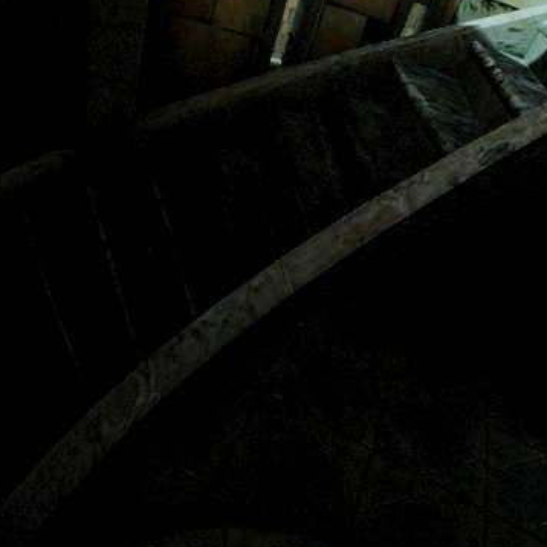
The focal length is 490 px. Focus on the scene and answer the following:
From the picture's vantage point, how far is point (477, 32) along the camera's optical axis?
3.52 meters

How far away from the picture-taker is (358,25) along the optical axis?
3.98 metres

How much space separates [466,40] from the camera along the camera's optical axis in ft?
11.7

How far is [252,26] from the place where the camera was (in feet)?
12.9

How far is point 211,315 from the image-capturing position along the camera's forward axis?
2333mm

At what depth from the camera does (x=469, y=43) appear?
11.7ft

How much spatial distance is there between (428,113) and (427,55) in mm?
1355

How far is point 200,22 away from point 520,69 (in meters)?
2.30

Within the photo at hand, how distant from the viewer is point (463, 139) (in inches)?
91.9

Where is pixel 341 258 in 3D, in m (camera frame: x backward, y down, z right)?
(-2.01, -0.05, 0.28)

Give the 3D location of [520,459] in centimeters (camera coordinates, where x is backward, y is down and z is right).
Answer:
(-410, 161, 214)

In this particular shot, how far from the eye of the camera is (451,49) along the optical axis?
3.61 meters

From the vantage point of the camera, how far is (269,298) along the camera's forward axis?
215 centimetres

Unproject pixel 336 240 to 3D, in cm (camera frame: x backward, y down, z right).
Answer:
(-209, -14, 28)

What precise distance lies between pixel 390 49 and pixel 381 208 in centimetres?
215

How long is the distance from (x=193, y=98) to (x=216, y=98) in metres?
0.22
